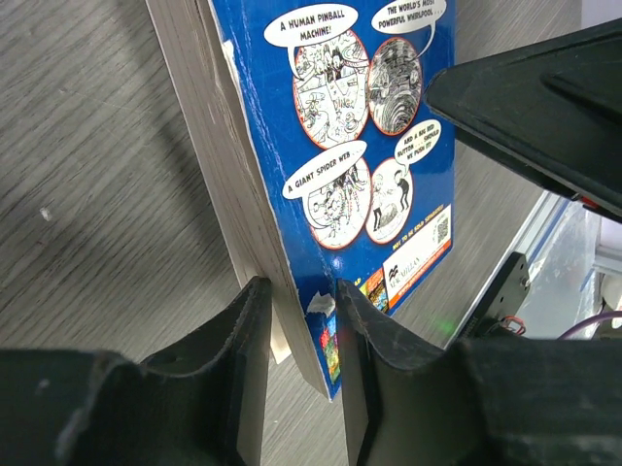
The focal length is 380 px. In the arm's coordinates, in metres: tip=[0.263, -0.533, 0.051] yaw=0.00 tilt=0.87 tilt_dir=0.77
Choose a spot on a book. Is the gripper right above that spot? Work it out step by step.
Book: pixel (330, 126)
Going straight down, the gripper lands at: (303, 281)
Offset right in the image: about 0.007 m
Offset up in the image: about 0.059 m
Image right, in the arm's axes = (cos(yaw), sin(yaw)) = (cos(0.00), sin(0.00)) = (1.000, 0.000)
Image up, in the arm's axes = (-sin(yaw), cos(yaw)) = (0.000, 1.000)
Move = offset right * image right + offset up * image up = 0.007 * (1.000, 0.000) + 0.059 * (0.000, 1.000) = (0.007, 0.059) m
Target = tip + move = (0.263, -0.533) + (0.007, 0.059) = (0.270, -0.474) m
Distance to move = sqrt(0.007^2 + 0.059^2) = 0.059 m
Lined up (within 0.02 m)? 0.059 >= 0.02, so no
